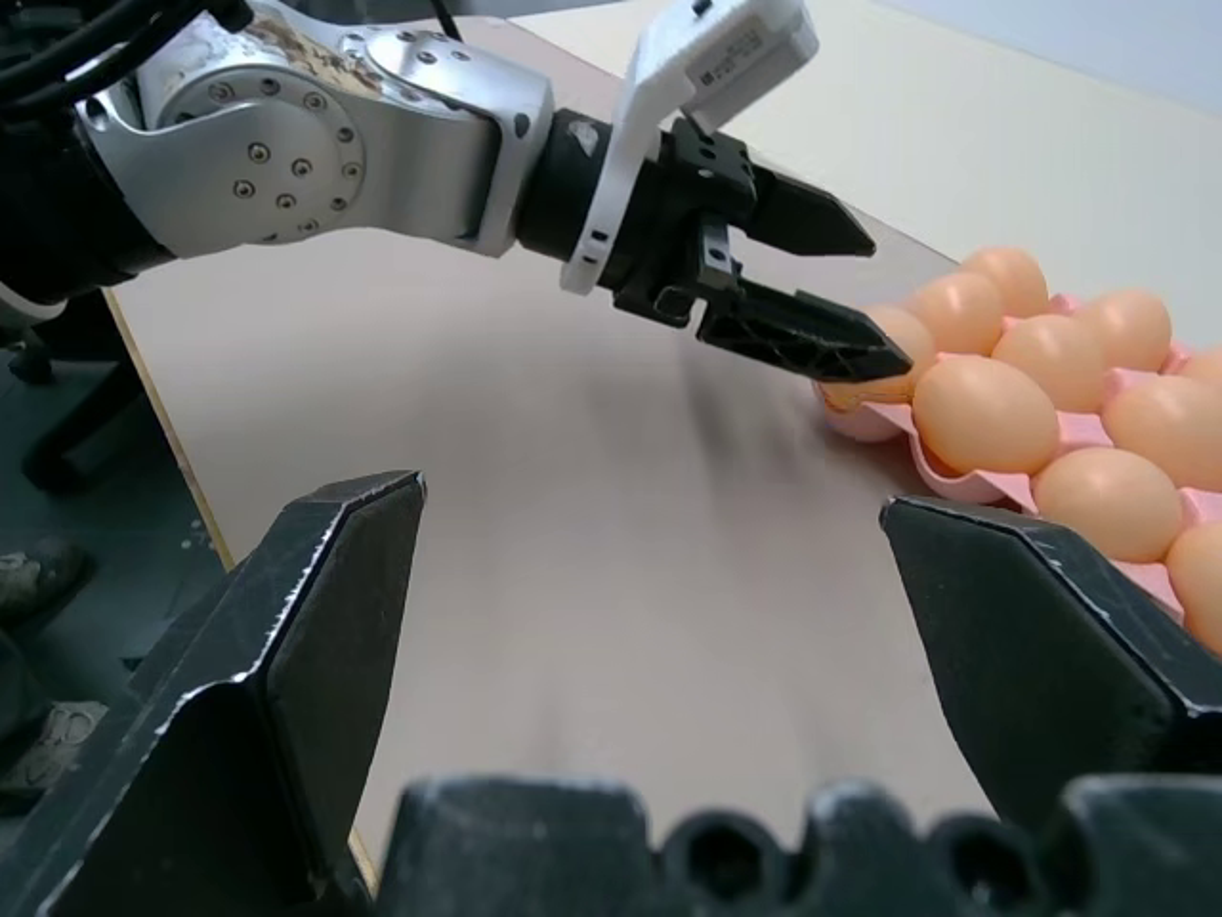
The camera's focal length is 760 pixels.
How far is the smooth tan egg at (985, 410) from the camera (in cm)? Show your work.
Real size ≈ 3.9 cm
Edges: (985, 358), (985, 469)
Size in pixels = 469 − 358 = 111 px
Distance from the camera = focal length × real size / size in pixels = 760 × 3.9 / 111 = 26.7 cm
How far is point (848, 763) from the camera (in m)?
0.21
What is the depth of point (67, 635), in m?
1.02
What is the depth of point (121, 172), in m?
0.19
